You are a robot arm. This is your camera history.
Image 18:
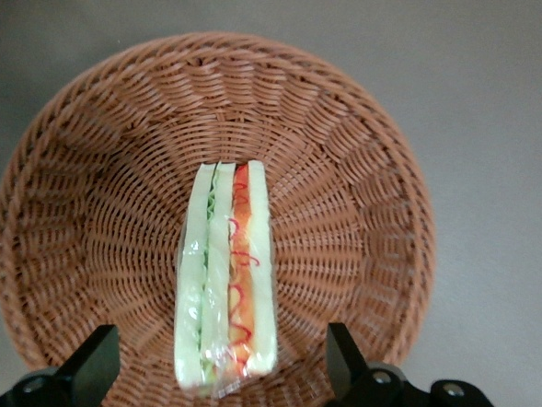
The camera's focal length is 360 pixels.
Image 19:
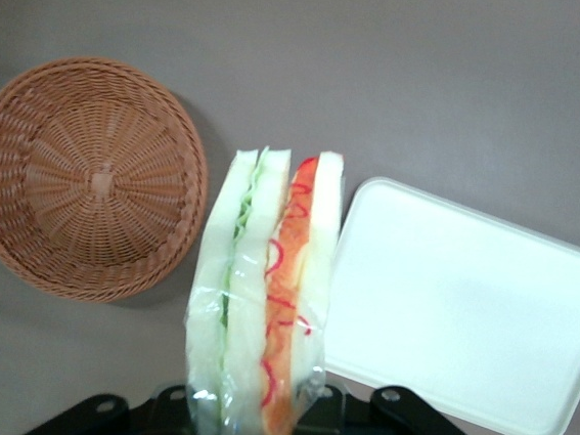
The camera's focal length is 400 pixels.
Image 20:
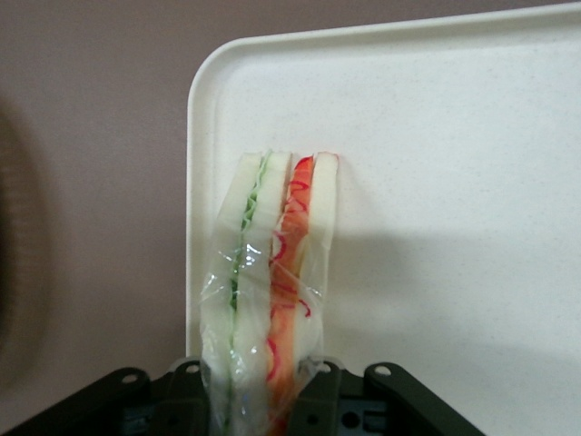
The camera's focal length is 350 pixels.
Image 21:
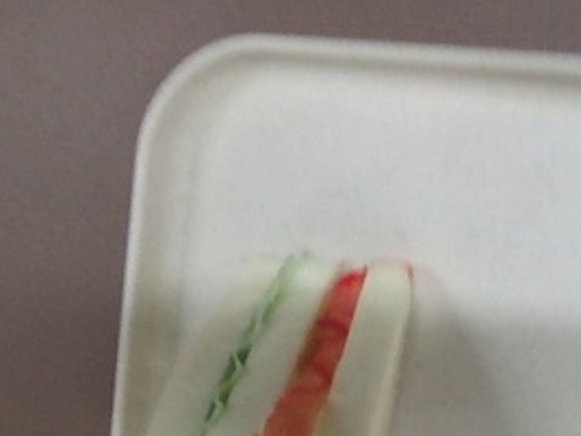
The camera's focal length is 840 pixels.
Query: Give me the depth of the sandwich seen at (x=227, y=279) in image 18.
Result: 206 millimetres.
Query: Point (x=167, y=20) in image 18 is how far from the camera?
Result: 274 millimetres.
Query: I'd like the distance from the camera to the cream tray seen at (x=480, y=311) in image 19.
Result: 521 millimetres.
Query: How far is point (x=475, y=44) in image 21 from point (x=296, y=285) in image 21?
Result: 78 millimetres.
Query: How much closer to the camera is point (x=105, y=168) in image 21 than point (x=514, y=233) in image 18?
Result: 42 millimetres.
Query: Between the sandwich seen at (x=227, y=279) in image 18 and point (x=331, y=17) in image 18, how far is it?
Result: 213 millimetres.
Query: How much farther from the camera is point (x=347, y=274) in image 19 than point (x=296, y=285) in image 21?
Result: 300 millimetres.
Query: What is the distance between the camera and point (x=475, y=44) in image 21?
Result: 214 millimetres.
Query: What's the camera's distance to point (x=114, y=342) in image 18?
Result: 140 millimetres.
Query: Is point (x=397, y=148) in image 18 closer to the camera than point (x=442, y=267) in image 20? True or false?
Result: False.
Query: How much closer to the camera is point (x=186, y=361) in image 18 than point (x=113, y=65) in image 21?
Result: 60 millimetres.
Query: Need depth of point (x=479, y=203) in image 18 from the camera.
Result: 296 millimetres.
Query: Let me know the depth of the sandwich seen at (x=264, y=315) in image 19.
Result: 118 millimetres.
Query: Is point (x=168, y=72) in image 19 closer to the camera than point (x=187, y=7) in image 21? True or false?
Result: False.
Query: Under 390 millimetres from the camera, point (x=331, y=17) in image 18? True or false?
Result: True.
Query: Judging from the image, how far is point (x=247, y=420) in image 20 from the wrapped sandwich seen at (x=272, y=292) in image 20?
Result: 46 millimetres.
